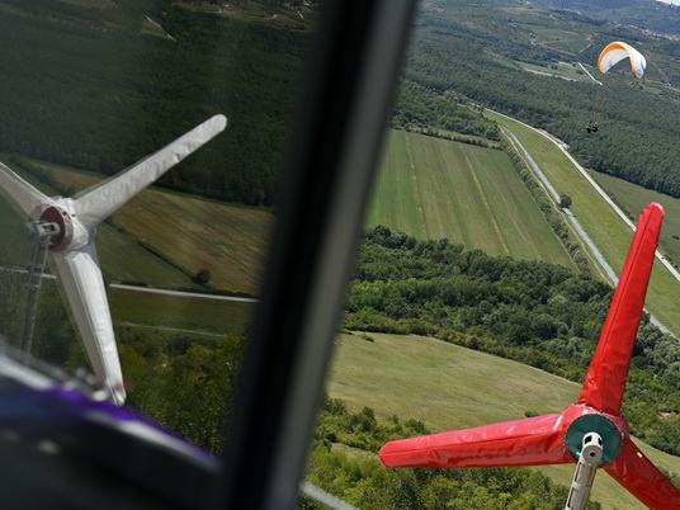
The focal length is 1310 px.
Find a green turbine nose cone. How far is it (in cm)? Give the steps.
Pixel: (598, 428)
Edges: (567, 429), (619, 443)
Size in the image = √((619 - 567)² + (443 - 429)²) = 54 px
True size ≈ 9.8 cm
Distance from the camera = focal length × true size / size in the image = 1310 × 9.8 / 54 = 237.7 cm
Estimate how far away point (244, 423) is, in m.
1.092
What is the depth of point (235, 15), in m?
1.136
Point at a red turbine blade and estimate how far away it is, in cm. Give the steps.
Pixel: (622, 320)
Edges: (599, 409), (655, 203)
Size in the image = √((655 - 599)² + (409 - 203)²) = 213 px
True size ≈ 41.0 cm
Distance from the camera = focal length × true size / size in the image = 1310 × 41.0 / 213 = 252.2 cm
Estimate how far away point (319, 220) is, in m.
1.081
